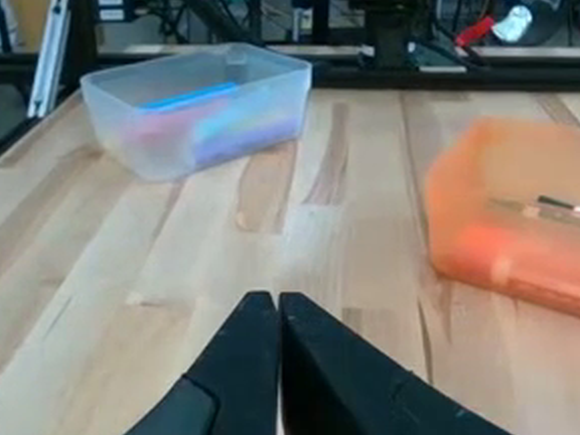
Question: From the camera, how far is the spot at (129, 49)? Measure in inches. A rough figure will do. Leave out the unit.
Answer: 35

Question: Kindly provide the distance between the spot at (166, 117) and the spot at (160, 311). Measure in inches. A rough figure will do. Leave out the unit.
Answer: 7

Question: Depth estimate for the spot at (23, 93), please. Measure in inches. A rough figure will do. Leave out the unit.
Answer: 29

Question: What distance is the spot at (166, 117) from the camera at? Measure in inches. A rough figure will do. Leave out the unit.
Answer: 20

Question: What depth does the camera see the spot at (552, 141) at? Measure in inches. A rough figure will do. Leave out the unit.
Answer: 19

Question: How far off is the spot at (552, 141) from the spot at (129, 49)? Measure in inches. A rough figure will do. Leave out the unit.
Answer: 24

Question: More than 5 inches between the camera and the spot at (357, 379)?
Answer: Nope.

Question: 20 inches: is the spot at (160, 311) farther than that from the camera?
Answer: Nope.

